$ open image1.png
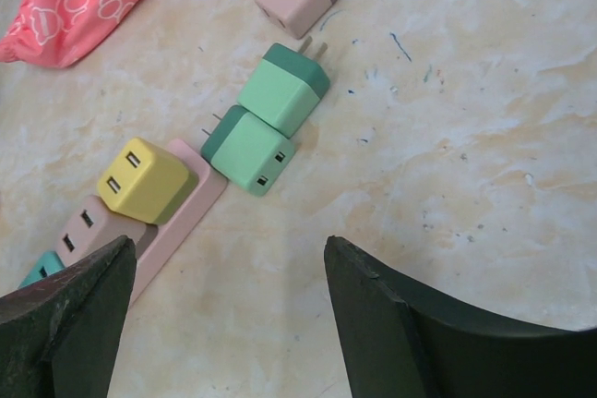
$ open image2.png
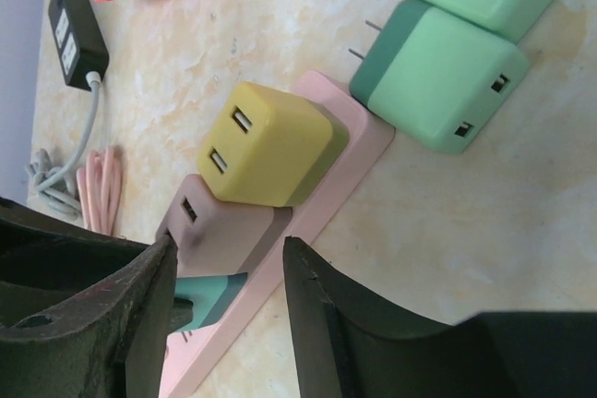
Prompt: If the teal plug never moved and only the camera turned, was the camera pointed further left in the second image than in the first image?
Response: yes

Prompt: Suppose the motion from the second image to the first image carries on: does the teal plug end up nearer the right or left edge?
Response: left

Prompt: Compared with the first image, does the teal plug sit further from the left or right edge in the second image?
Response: left

